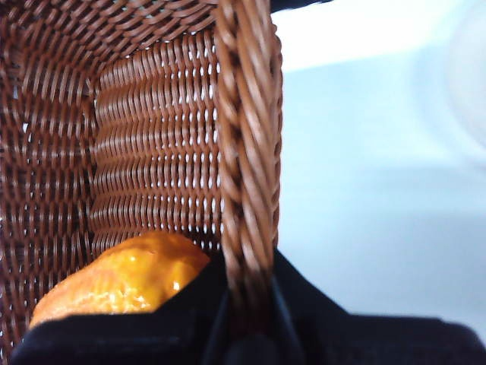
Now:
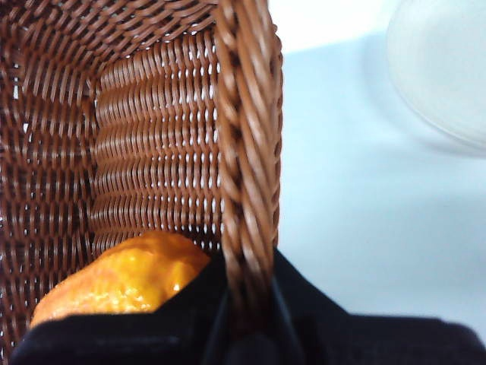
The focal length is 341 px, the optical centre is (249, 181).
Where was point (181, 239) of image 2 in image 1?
moved
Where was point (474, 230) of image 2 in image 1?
out of view
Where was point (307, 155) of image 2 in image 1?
[344, 167]
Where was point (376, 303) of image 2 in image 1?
hidden
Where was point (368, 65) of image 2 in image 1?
[413, 80]
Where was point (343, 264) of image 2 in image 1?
[378, 282]
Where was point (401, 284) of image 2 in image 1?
[439, 307]
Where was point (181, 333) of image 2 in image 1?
on the gripper
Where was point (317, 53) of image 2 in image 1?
[359, 64]
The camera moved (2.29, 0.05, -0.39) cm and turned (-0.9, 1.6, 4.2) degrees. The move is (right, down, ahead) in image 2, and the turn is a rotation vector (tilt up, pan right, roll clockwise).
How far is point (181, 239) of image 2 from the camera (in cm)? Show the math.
Same point in image 1: it moved, so can't triangulate
Estimated depth: about 16.1 cm
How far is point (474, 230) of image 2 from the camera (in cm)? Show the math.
Same point in image 1: out of view, so can't triangulate
Estimated depth: about 24.6 cm
